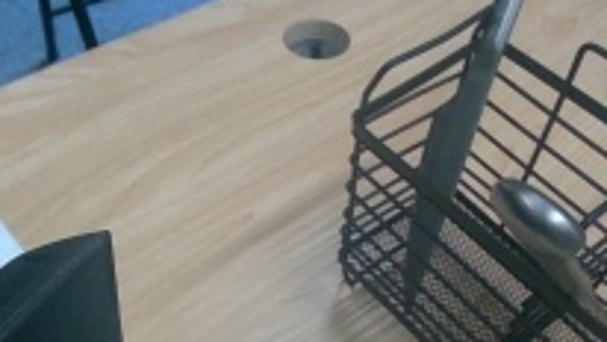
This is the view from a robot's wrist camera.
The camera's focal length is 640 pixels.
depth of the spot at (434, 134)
roughly 11.2 inches
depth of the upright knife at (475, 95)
roughly 10.8 inches
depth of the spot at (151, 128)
roughly 16.6 inches
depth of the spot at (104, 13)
roughly 59.7 inches
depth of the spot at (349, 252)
roughly 12.7 inches
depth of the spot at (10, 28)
roughly 59.8 inches
